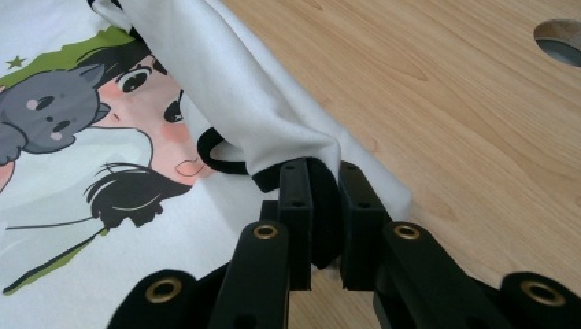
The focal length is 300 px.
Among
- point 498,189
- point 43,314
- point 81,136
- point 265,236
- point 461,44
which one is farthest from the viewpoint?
point 461,44

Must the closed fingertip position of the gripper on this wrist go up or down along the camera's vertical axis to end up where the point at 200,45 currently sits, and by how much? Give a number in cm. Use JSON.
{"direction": "up", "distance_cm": 6.4}

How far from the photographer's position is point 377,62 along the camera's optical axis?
0.198 m

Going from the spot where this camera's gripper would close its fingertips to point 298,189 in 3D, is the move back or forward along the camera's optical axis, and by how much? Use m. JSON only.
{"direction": "back", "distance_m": 0.028}

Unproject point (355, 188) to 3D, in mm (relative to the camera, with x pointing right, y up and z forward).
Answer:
(19, -7, 85)

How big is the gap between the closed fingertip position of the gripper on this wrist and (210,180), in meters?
0.067

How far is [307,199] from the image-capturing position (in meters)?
0.079

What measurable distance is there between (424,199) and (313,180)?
3.20 inches

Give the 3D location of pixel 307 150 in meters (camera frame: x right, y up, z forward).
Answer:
(0.007, 0.006, 0.109)

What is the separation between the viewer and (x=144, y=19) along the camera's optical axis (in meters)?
0.175

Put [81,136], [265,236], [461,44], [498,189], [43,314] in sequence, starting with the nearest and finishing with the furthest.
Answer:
[265,236]
[43,314]
[498,189]
[81,136]
[461,44]

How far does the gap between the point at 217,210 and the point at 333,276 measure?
64 millimetres

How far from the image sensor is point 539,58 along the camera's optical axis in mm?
195

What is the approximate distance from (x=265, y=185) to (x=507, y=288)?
0.267 feet

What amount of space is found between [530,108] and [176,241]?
212 mm

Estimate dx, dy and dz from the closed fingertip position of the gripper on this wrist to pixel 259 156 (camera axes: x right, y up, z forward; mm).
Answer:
(-20, 11, 3)

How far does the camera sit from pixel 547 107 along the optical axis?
175 millimetres

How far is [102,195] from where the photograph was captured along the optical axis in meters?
0.154

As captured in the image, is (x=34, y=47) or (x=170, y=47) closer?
(x=170, y=47)

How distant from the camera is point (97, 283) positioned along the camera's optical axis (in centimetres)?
13.3

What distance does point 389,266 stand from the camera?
0.066m

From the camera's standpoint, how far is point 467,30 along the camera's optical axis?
210 millimetres

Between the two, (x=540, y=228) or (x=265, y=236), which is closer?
(x=265, y=236)

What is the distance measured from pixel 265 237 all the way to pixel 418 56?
184mm

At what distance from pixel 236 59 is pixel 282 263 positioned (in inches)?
3.66

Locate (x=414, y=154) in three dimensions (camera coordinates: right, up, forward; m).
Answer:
(0.069, 0.006, 0.163)

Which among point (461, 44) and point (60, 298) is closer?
point (60, 298)
